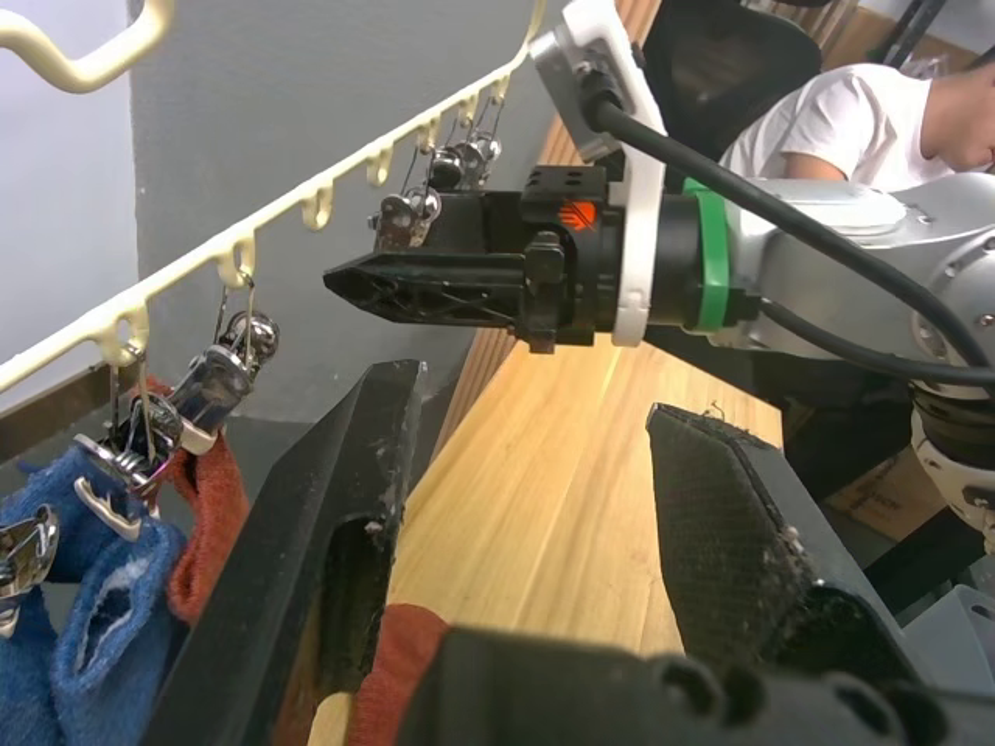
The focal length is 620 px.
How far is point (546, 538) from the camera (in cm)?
44.3
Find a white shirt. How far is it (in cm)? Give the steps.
Position in the image: (855, 117)
Endpoints: (835, 166), (845, 67)
Apparent size = √((845 − 835)² + (166 − 67)²) = 100 px
True size ≈ 14.7 cm
Distance from the camera = focal length × true size ÷ apparent size = 620 × 14.7 ÷ 100 = 91.1 cm
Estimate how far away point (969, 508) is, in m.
0.249
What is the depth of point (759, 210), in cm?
16.5
